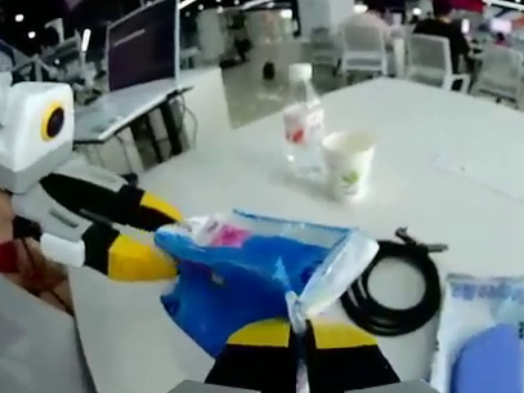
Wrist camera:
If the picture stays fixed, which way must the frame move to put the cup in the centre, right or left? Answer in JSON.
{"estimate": "right"}
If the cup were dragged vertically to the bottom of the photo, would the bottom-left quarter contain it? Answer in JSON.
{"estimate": "no"}
